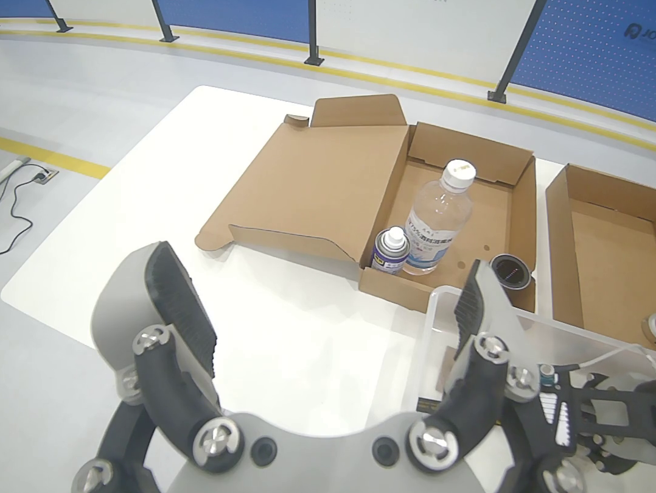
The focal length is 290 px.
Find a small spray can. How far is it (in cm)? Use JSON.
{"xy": [391, 247], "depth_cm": 34.0}
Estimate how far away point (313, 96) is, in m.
2.09
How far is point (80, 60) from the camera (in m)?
2.46
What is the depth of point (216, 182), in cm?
53.5
